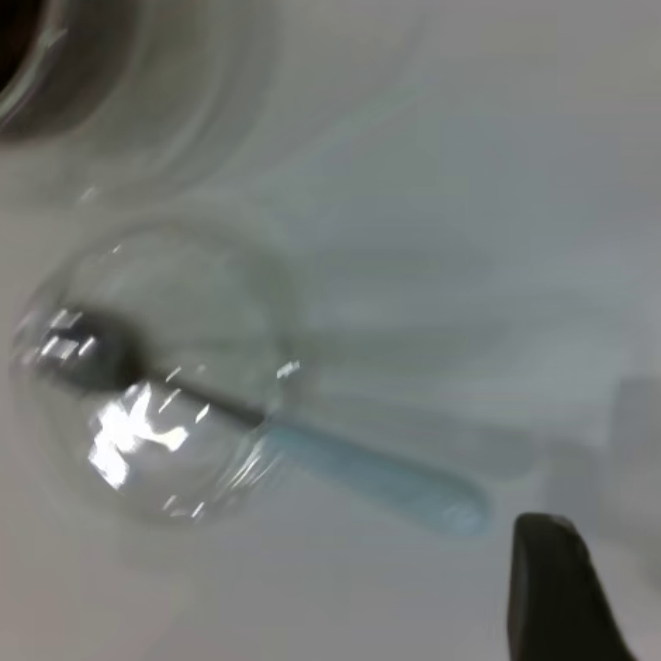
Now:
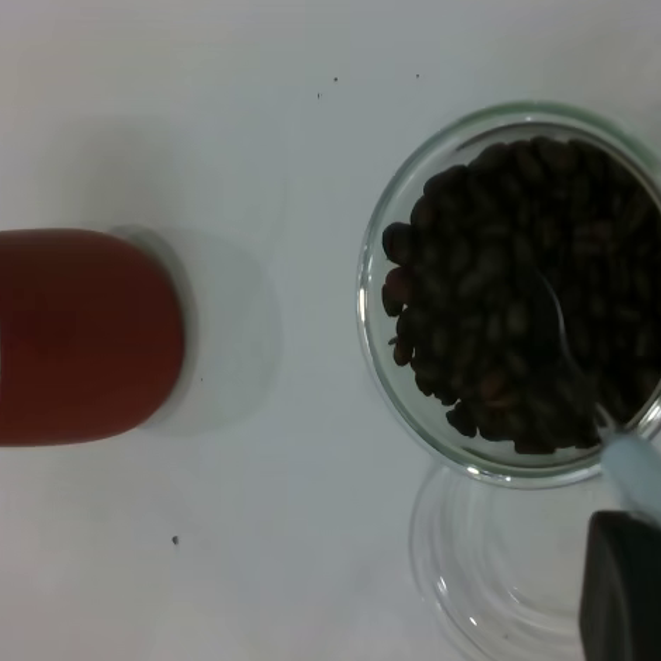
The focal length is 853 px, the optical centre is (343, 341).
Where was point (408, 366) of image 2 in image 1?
out of view
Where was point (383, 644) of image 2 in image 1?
[12, 539]
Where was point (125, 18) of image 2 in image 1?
out of view
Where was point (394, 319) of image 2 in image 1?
out of view
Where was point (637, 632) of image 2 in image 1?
on the gripper
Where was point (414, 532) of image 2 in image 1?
[10, 394]
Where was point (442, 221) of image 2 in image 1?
out of view
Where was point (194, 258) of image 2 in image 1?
out of view
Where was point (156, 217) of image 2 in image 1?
out of view
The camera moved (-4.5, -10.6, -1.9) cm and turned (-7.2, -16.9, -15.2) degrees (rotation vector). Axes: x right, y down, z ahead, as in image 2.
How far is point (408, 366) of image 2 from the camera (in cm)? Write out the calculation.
Same point in image 1: out of view, so can't triangulate
Depth ≈ 22.5 cm
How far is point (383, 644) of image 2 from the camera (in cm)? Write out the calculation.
Same point in image 1: (12, 539)
Lens distortion: small
Without the rotation = (12, 539) rotated by (7.2, 16.9, 15.2) degrees = (257, 366)
Disparity in y = 366 - 644 = -278 px
Pixels from centre = 366 - 341 = 25 px
Depth = (focal length · move down - pixels from centre · move ahead) / disparity = (853 · (-10.6) - 25 · (-1.9)) / (-278) = (-9041.8 - (-47.5)) / (-278) = -8994.3 / (-278) = 32.4 cm
